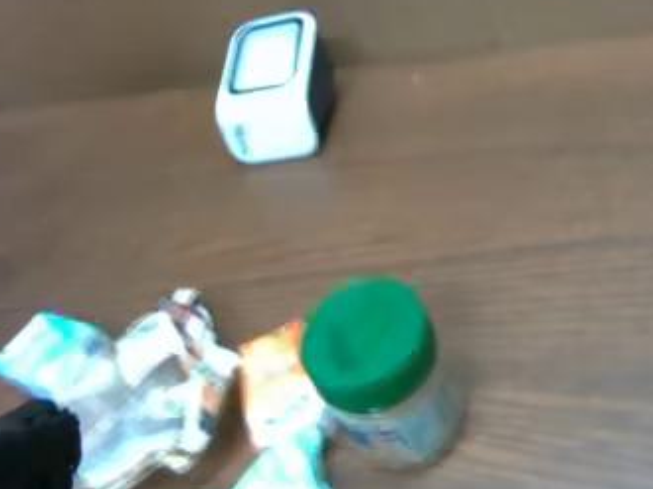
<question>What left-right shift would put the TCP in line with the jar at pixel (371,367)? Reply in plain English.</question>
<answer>The lateral move that lines the hand up with the jar at pixel (371,367) is 17 mm left.</answer>
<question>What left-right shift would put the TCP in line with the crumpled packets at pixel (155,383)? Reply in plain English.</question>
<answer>The lateral move that lines the hand up with the crumpled packets at pixel (155,383) is 156 mm left.</answer>
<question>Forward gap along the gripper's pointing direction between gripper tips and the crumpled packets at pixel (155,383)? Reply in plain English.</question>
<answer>The forward distance from the fingertips along the gripper's pointing direction to the crumpled packets at pixel (155,383) is 238 mm.</answer>
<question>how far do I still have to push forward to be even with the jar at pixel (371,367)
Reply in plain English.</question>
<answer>In the gripper's forward direction, the gap from the tips to the jar at pixel (371,367) measures 163 mm.</answer>
